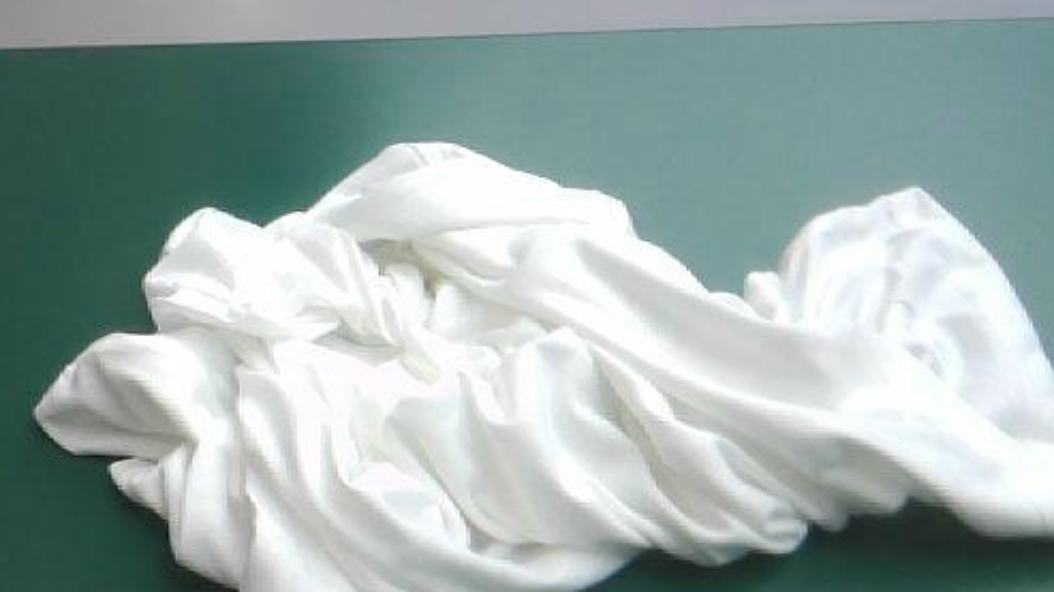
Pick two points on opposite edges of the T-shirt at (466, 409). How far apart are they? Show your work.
True span ≈ 35.5 cm
Opposite edges: (127, 497), (1002, 271)
Span in pixels = √((1002 − 127)² + (497 − 271)²) = 904 px
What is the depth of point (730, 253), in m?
0.477
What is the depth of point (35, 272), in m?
0.482
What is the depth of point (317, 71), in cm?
62.7
